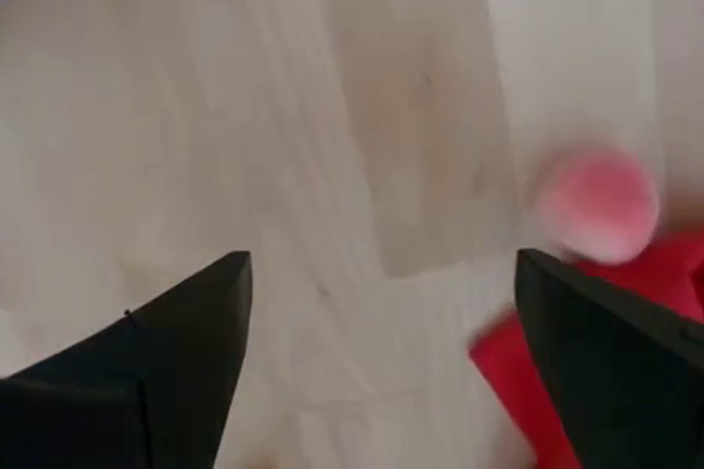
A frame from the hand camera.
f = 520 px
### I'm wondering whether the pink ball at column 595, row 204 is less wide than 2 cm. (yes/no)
No

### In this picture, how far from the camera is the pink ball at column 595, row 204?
14.9 cm

